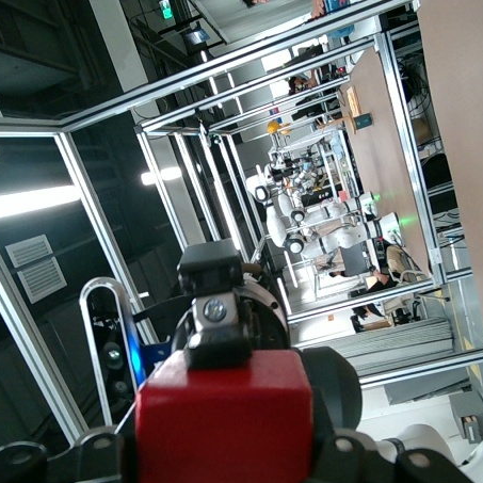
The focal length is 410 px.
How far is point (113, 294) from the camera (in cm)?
25.8
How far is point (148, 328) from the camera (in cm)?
25.1
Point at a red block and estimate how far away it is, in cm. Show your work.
Location: (225, 435)
Opposite edges: (137, 430), (311, 430)
Size in pixels = 311 - 137 = 174 px
Physical size ≈ 4.9 cm
Distance = focal length × physical size / size in pixels = 410 × 4.9 / 174 = 11.5 cm
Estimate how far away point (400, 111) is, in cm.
185.8
